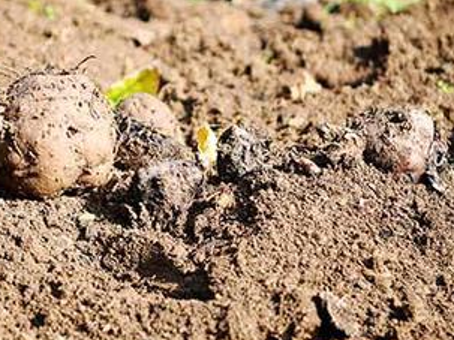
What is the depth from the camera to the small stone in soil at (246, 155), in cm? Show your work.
Edge pixels: (238, 124), (238, 180)
Real size across the view: about 21.2 cm
Size in pixels = 180 - 124 = 56 px
Focal length: about 1130 px
Distance = focal length * real size / size in pixels = 1130 * 21.2 / 56 = 427.8 cm
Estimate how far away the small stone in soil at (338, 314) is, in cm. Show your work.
Edge pixels: (318, 293), (357, 336)
Real size across the view: about 18.2 cm
Size in pixels = sqrt((357 - 318)^2 + (336 - 293)^2) = 58 px
Distance = focal length * real size / size in pixels = 1130 * 18.2 / 58 = 354.6 cm
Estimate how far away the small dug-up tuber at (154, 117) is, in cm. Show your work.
Edge pixels: (118, 106), (184, 136)
Real size across the view: about 29.6 cm
Size in pixels = sqrt((184 - 118)^2 + (136 - 106)^2) = 72 px
Distance = focal length * real size / size in pixels = 1130 * 29.6 / 72 = 464.6 cm
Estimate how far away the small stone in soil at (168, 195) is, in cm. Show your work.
Edge pixels: (132, 183), (203, 183)
Real size across the view: about 25.4 cm
Size in pixels = 203 - 132 = 71 px
Distance = focal length * real size / size in pixels = 1130 * 25.4 / 71 = 404.3 cm
